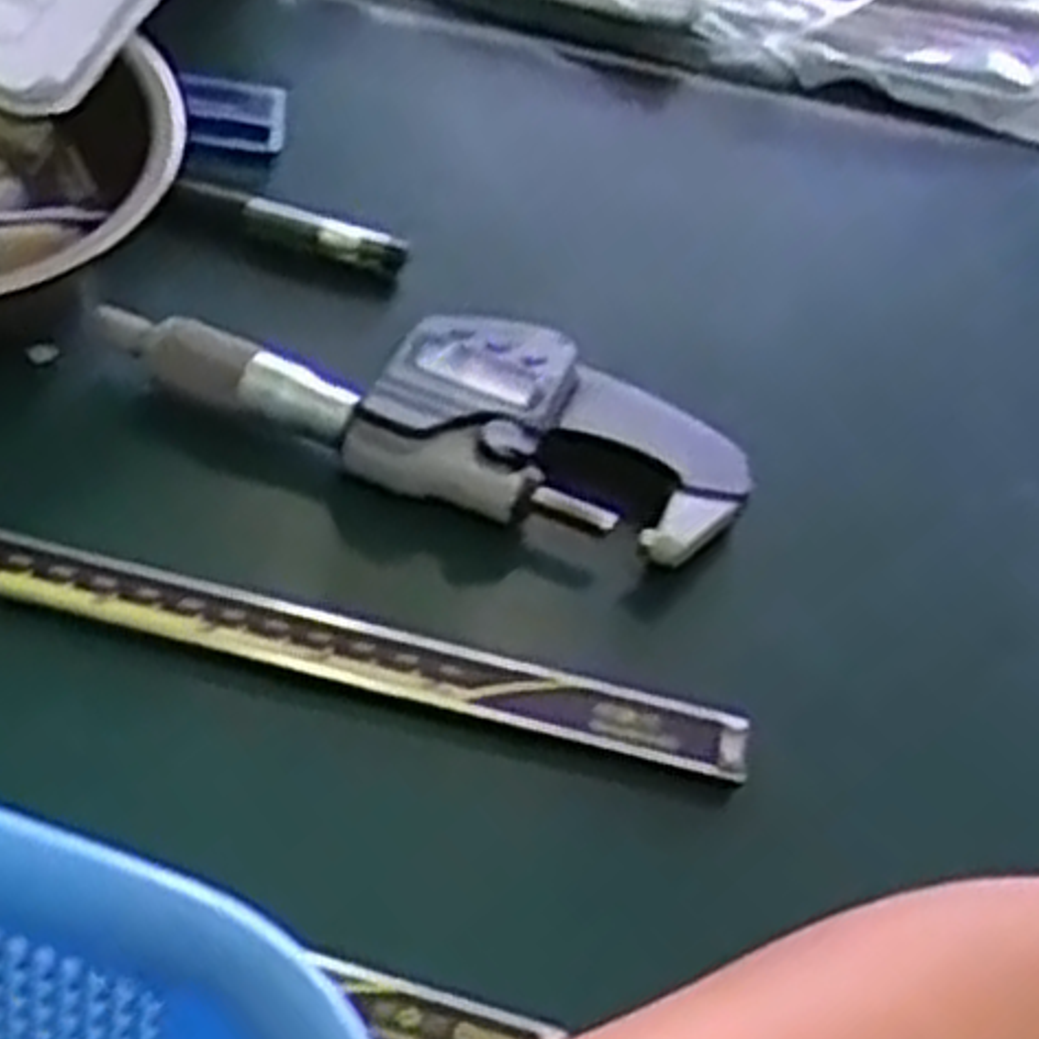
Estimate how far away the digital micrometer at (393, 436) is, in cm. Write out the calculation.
Edge pixels: (99, 308), (749, 495)
True size: about 16.4 cm
Size in the image = sqrt((749 - 99)^2 + (495 - 308)^2) = 676 px
Focal length: about 1660 px
Depth = focal length * true size / size in the image = 1660 * 16.4 / 676 = 40.3 cm
